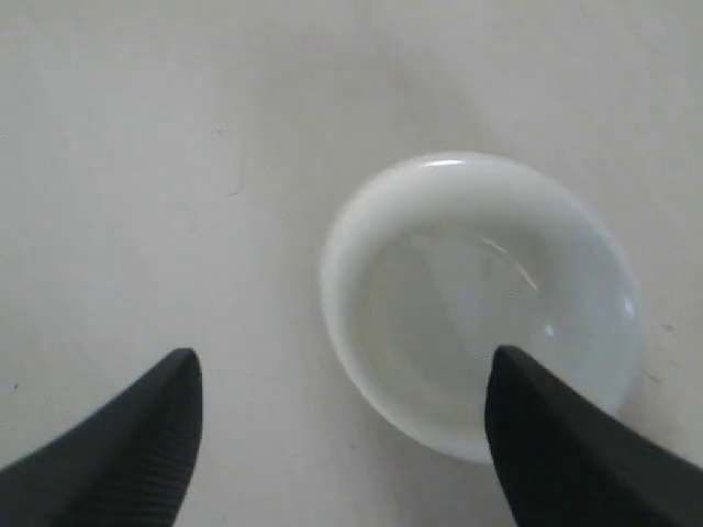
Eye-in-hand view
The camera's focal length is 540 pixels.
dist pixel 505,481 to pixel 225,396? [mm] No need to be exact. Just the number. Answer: 163
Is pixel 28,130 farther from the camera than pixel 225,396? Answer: yes
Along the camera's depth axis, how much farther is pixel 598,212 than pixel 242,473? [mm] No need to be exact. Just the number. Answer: 62
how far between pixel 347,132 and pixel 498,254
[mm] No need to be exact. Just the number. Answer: 109
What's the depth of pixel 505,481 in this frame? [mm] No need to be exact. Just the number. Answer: 110
